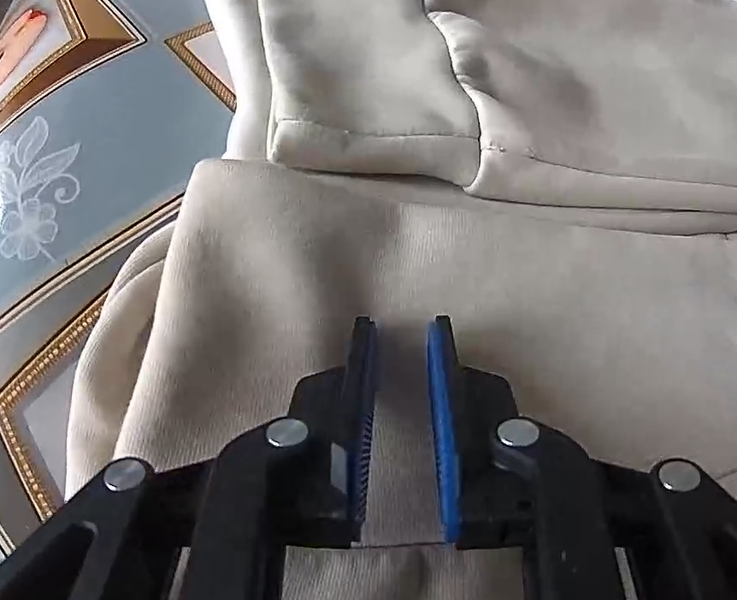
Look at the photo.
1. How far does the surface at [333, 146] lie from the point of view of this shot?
14.0cm
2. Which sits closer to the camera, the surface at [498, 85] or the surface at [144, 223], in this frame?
The surface at [144, 223]
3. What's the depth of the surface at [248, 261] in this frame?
12.1cm
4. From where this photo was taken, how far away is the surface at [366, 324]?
11.2cm
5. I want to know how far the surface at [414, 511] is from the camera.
10.8cm
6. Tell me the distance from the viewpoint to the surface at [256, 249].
12.2cm
